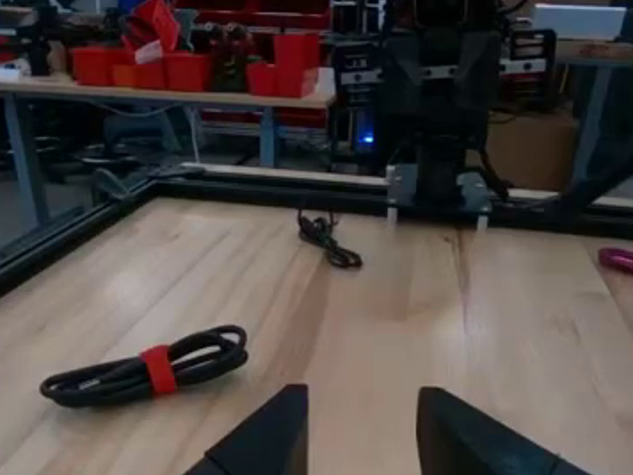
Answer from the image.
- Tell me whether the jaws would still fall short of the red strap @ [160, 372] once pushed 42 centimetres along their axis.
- no
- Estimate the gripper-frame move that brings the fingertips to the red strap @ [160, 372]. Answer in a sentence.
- Move the gripper 11.1 centimetres left, 10.0 centimetres down and 23.1 centimetres forward.
